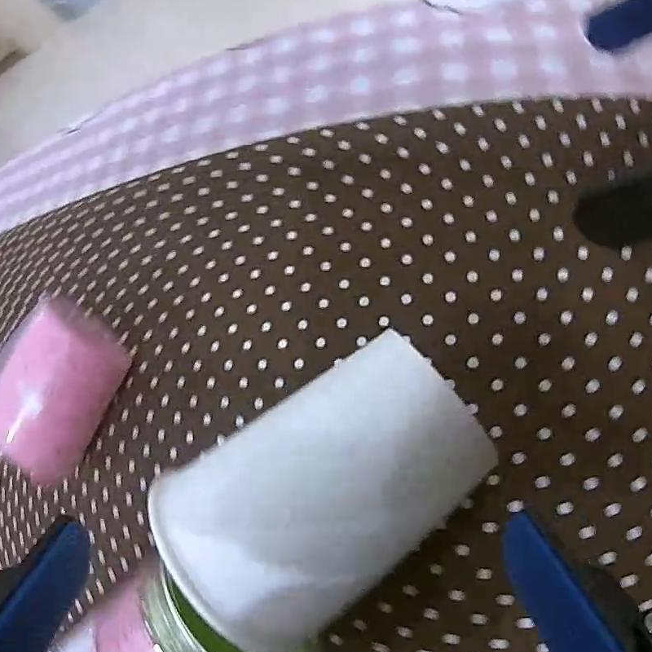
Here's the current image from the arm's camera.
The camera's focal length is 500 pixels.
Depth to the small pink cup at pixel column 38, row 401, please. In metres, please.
Estimated at 0.22 metres.
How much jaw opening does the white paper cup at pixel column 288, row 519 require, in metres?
About 0.06 metres.
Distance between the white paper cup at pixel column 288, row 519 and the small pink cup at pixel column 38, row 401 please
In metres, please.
That's roughly 0.15 metres.
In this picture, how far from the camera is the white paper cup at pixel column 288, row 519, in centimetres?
13 centimetres from the camera.
